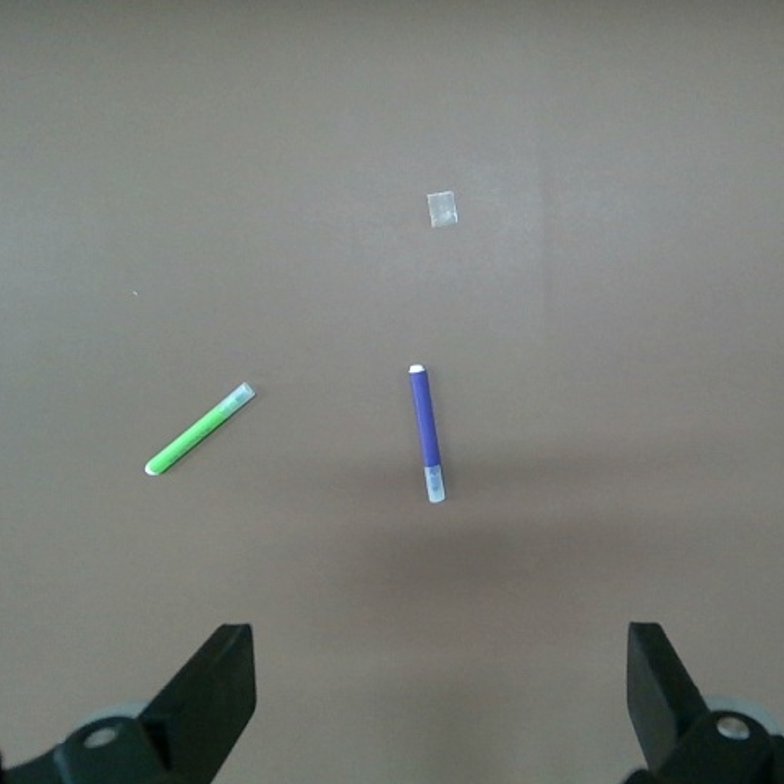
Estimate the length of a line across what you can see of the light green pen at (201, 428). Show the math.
True size ≈ 13.3 cm
Edges: (148, 473), (250, 388)
Size in the image = √((250 - 148)² + (473 - 388)²) = 133 px
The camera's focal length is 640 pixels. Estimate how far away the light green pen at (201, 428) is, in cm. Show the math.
Depth = focal length · true size / size in the image = 640 · 13.3 / 133 = 64.0 cm
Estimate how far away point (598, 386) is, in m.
0.600
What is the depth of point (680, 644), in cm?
62.8
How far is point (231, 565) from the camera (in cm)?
63.4
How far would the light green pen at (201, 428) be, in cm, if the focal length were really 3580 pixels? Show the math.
Depth = focal length · true size / size in the image = 3580 · 13.3 / 133 = 358.0 cm
